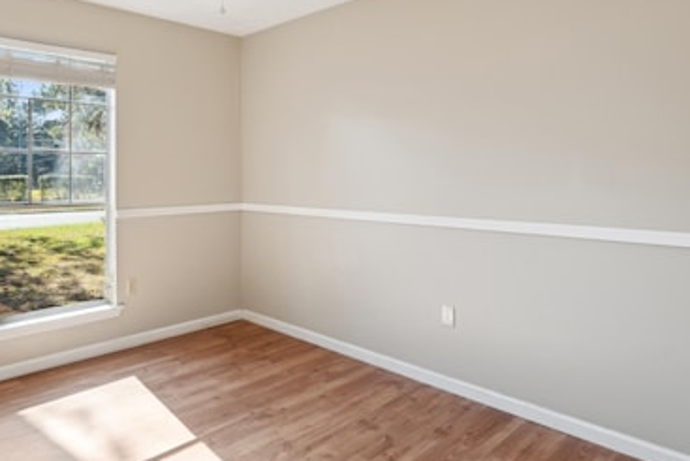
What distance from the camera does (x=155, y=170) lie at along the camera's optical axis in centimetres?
367

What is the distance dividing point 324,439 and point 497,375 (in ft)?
3.52

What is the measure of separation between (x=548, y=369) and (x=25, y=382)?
9.93ft

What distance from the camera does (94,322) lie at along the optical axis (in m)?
3.39

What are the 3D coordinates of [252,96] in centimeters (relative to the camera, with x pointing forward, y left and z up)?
(416, 81, 116)

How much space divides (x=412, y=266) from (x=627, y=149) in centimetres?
132

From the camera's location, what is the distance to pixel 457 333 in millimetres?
3215

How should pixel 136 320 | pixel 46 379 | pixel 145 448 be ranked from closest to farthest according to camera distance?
pixel 145 448
pixel 46 379
pixel 136 320

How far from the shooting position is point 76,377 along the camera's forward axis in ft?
10.0

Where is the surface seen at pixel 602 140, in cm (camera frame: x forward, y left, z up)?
(265, -120, 46)

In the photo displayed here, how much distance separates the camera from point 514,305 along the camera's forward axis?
2998mm

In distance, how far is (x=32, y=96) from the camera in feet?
9.59

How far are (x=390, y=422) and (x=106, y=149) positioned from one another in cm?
260

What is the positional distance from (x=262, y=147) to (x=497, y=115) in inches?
77.1

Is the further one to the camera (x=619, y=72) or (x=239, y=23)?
(x=239, y=23)

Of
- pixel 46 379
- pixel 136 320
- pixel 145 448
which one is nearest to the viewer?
pixel 145 448

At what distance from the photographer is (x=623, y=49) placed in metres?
2.55

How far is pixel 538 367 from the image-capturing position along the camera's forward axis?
2.96 m

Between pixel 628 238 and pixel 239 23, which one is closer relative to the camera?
pixel 628 238

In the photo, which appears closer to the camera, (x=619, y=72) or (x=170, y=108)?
(x=619, y=72)

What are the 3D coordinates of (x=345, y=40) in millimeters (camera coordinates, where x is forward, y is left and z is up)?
(3520, 19, 1370)

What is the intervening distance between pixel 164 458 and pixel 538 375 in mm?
1959

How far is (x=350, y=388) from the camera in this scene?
10.6 feet
